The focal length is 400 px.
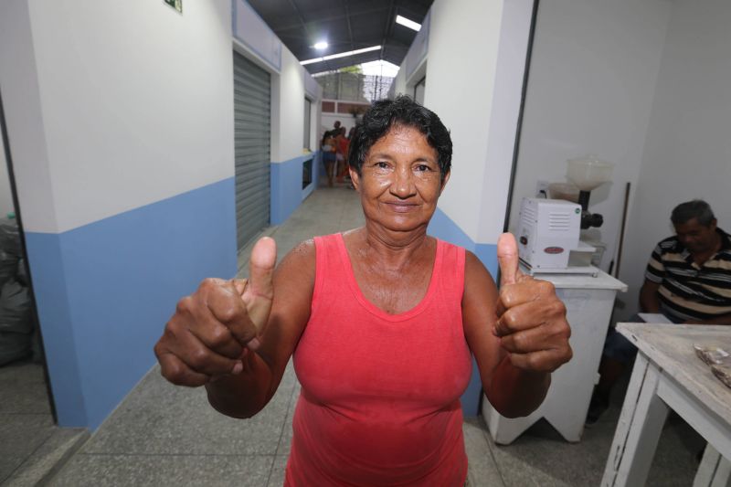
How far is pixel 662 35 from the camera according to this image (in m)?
2.61

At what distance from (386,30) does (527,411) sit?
11206 millimetres

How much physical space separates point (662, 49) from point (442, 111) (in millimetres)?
1553

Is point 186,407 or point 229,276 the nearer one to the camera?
point 186,407

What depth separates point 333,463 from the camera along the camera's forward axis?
1024 millimetres

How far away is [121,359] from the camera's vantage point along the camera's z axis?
2.31 meters

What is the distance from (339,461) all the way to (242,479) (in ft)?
3.94

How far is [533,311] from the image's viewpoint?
0.73 m

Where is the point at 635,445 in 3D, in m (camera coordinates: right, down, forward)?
(0.99, 0.74, 1.46)

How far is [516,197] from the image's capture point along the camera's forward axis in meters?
2.67

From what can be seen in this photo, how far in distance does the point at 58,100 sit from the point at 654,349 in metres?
2.51

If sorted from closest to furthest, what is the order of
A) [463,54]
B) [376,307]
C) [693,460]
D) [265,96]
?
[376,307]
[693,460]
[463,54]
[265,96]

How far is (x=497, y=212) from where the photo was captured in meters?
2.18

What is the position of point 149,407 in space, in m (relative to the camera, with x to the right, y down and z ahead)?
(-1.28, 0.97, 2.36)

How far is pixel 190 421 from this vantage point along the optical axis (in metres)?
2.28

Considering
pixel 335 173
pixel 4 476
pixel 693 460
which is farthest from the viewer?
pixel 335 173

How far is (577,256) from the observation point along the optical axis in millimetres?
2186

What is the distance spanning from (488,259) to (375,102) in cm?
139

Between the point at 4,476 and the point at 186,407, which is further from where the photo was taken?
the point at 186,407

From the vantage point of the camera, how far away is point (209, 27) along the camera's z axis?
10.8 ft

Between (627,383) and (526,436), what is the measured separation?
3.64ft

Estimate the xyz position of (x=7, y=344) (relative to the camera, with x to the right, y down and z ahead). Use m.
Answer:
(-2.26, 0.64, 2.52)

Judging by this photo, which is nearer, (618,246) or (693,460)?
(693,460)
